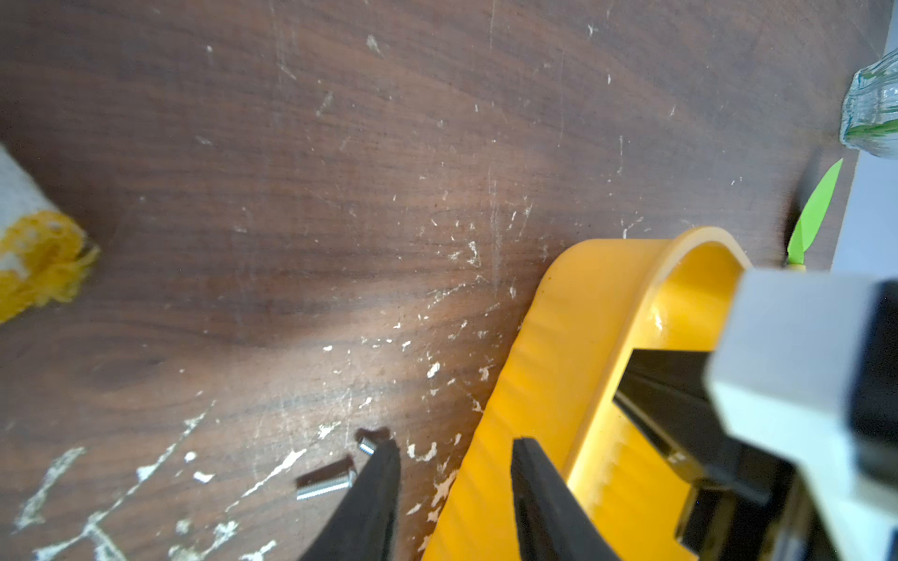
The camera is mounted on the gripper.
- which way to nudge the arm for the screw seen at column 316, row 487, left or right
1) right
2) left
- 2
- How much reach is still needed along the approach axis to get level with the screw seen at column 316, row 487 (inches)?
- 0.7 in
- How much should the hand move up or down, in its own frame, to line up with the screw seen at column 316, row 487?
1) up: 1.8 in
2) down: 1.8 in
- 2
